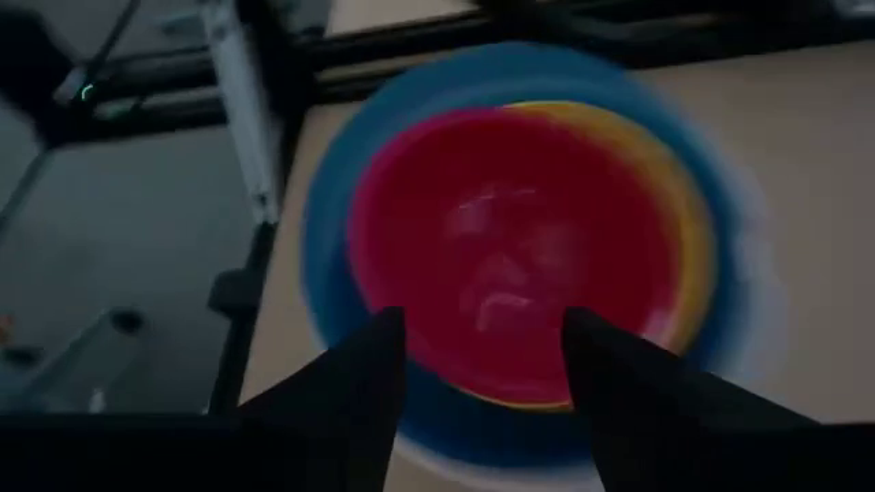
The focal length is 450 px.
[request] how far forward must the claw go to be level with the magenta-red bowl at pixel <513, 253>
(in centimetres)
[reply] 5.4 centimetres
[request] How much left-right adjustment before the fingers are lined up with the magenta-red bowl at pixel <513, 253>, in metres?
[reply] right 0.016 metres
